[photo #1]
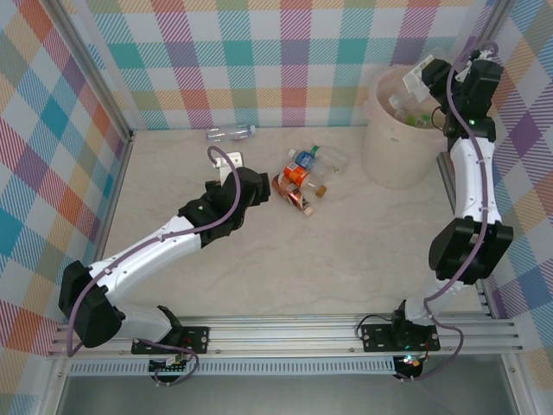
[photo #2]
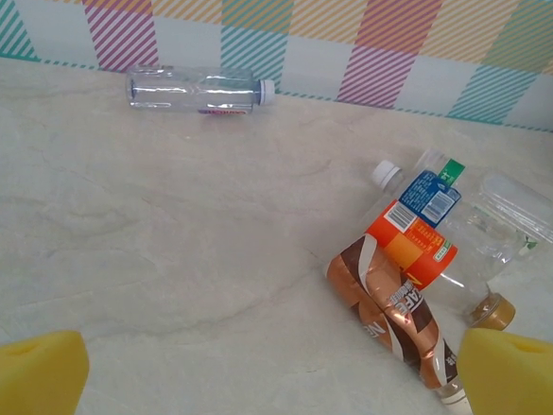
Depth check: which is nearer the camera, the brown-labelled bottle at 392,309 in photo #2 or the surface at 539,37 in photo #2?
the brown-labelled bottle at 392,309 in photo #2
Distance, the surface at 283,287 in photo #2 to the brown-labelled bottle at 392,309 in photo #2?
106 mm
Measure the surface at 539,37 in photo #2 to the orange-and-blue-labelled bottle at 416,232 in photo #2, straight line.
336 mm
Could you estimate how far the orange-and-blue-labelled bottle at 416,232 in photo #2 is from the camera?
347 mm
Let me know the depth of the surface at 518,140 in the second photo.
547 mm
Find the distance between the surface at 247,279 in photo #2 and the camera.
363 mm
